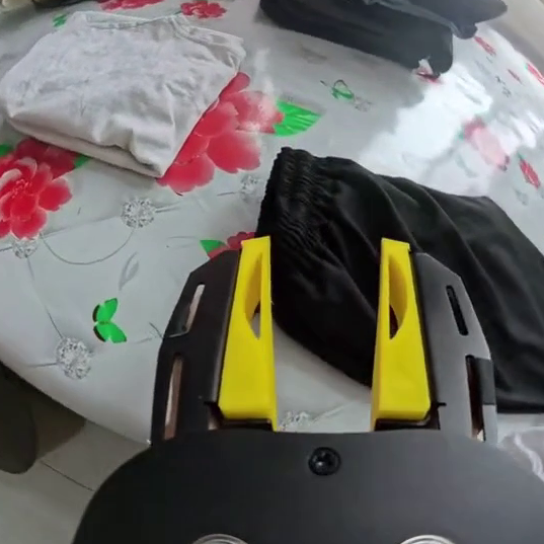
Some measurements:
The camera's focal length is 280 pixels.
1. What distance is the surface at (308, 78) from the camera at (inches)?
It's about 16.7 inches away.
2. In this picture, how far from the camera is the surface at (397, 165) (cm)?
Estimated at 40.8 centimeters.
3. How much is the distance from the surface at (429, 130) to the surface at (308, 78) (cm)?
26.2 centimeters or so.
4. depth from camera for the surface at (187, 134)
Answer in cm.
Approximately 33.8 centimeters.
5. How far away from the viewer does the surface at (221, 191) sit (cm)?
33.5 centimeters or so.
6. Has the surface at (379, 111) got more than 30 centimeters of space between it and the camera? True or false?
True.
